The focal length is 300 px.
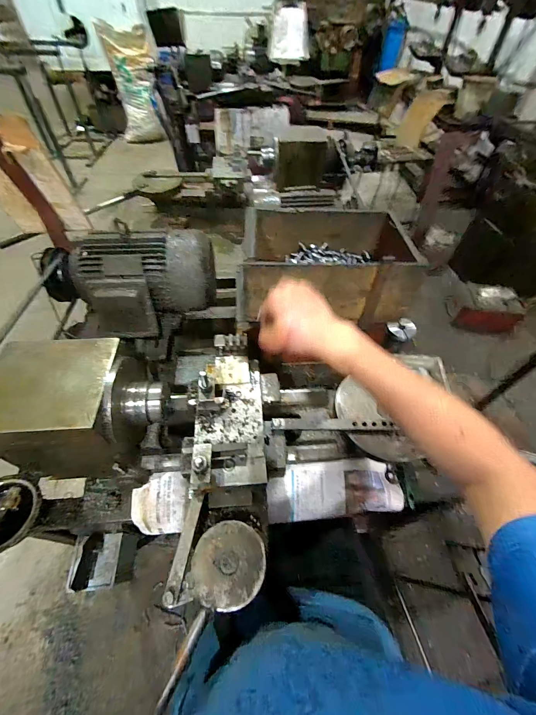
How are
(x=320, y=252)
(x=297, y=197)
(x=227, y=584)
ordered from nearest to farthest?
1. (x=227, y=584)
2. (x=320, y=252)
3. (x=297, y=197)

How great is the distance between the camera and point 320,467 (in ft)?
2.011

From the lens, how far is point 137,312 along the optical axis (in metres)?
0.631

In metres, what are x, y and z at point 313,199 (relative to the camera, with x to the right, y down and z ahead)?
(0.139, -0.486, 0.915)

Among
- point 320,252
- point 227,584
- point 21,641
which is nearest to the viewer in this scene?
point 227,584

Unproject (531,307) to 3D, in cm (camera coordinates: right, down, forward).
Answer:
(158.9, -30.2, 179.5)

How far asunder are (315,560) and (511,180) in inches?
91.98

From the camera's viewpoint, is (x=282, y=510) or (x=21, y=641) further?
(x=21, y=641)

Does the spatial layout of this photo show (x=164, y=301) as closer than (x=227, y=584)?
No

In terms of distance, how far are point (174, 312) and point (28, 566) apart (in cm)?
114.9

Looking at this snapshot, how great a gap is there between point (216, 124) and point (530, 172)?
84.53 inches

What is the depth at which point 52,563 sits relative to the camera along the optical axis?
1.131 meters

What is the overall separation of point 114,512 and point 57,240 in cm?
74.0

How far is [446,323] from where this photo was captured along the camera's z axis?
6.489 feet

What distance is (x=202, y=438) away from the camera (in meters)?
0.484

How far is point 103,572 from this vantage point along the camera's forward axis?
587mm

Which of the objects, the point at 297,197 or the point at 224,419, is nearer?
the point at 224,419

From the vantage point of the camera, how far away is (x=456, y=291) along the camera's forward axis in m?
1.921

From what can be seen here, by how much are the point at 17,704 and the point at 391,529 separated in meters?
1.391

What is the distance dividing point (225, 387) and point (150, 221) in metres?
1.058

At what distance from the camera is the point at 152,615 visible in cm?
103.0

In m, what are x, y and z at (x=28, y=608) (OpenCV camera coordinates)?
(-0.855, 0.892, 1.062)

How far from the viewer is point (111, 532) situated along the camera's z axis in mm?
613
